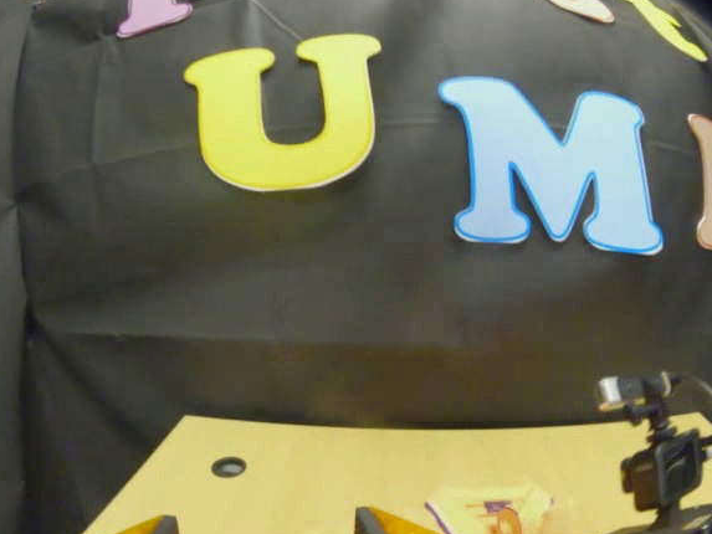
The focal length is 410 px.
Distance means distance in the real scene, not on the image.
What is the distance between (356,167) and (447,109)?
22.4 cm

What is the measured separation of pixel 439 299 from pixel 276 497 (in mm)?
437

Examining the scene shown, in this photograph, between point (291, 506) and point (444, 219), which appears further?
point (444, 219)

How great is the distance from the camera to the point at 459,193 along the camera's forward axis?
2.192ft

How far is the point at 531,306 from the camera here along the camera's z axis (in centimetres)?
64.2

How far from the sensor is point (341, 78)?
0.695 m

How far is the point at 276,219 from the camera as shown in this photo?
0.686 m

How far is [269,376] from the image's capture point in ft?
2.212

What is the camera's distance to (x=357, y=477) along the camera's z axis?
20.49 inches

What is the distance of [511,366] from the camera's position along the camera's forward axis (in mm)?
645

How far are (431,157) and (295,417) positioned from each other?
59.2 cm

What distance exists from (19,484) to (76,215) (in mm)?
754

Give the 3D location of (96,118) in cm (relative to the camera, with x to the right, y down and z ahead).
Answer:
(-56.4, -43.5, 73.1)

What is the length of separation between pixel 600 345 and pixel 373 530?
707 mm

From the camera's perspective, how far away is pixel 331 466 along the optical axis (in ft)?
1.791

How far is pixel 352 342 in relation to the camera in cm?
66.1

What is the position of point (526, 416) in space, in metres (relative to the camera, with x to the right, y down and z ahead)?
(0.335, 0.292, 0.651)

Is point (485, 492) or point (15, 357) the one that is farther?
point (15, 357)

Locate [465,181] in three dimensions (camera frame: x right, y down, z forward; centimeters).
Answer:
(19.5, -17.3, 66.9)

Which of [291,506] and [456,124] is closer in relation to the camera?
[291,506]

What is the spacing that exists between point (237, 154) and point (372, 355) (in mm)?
480
